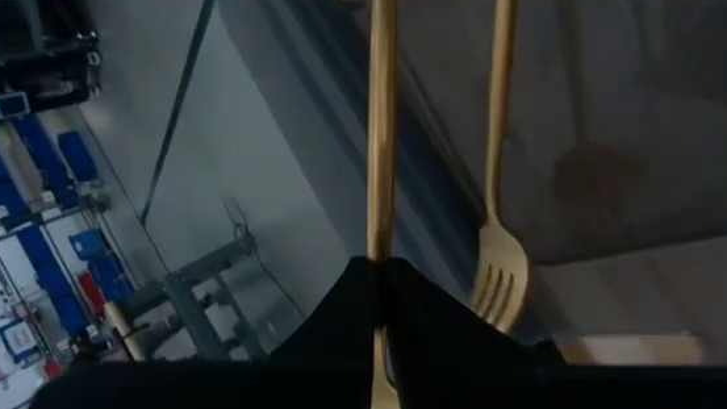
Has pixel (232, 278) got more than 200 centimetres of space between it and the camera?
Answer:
yes
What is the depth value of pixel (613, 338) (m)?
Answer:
about 0.20 metres
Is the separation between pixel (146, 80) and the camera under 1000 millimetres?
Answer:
no
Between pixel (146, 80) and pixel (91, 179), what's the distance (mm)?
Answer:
about 2087 millimetres
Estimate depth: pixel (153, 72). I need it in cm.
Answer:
about 262 centimetres
